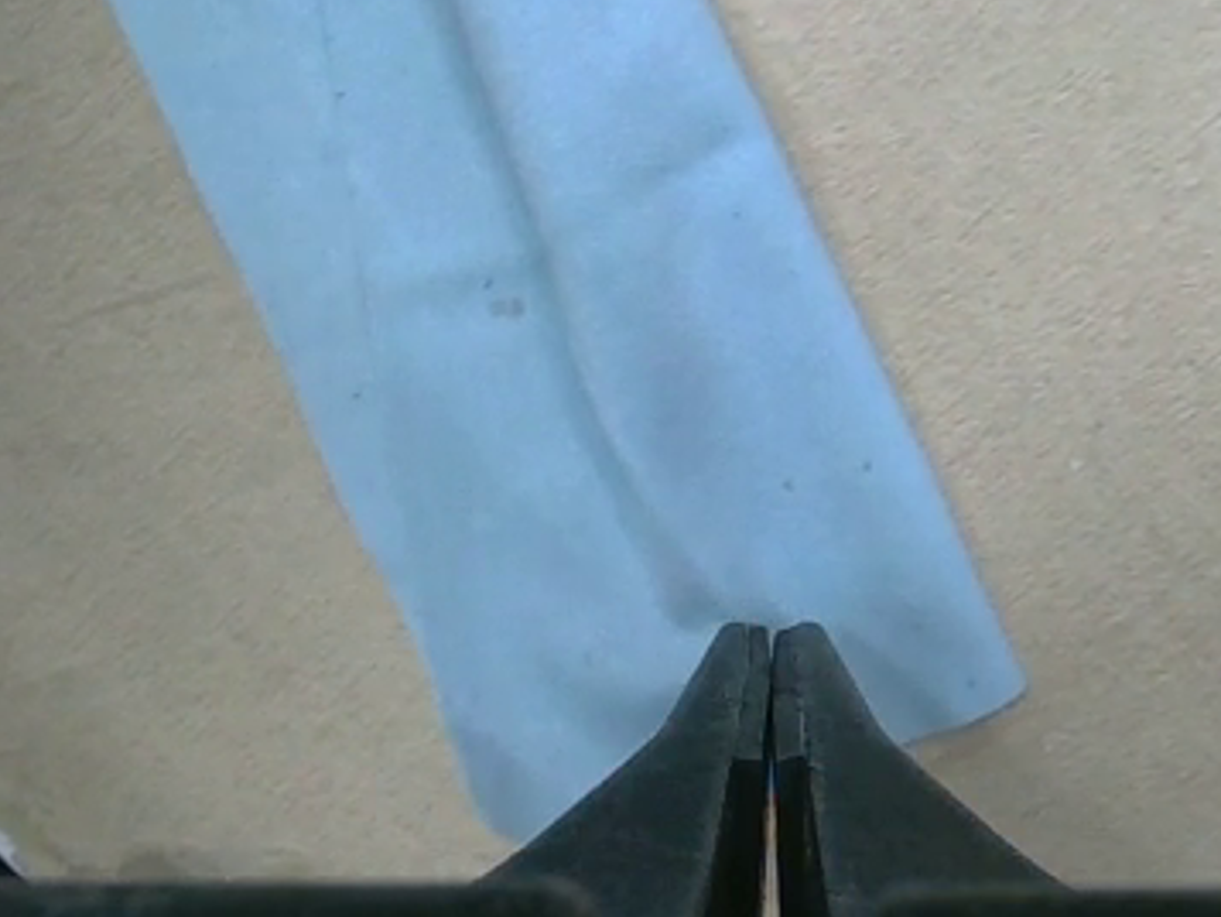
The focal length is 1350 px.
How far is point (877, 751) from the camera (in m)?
0.10
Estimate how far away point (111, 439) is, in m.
0.16
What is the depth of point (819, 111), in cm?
14.6
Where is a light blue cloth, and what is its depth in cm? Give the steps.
Pixel: (490, 169)
Endpoints: (271, 335), (762, 109)
Size in the image = √((762 - 271)² + (335 - 109)²) = 541 px
Actual size ≈ 6.3 cm
Distance = focal length · actual size / size in the image = 1350 · 6.3 / 541 = 15.7 cm
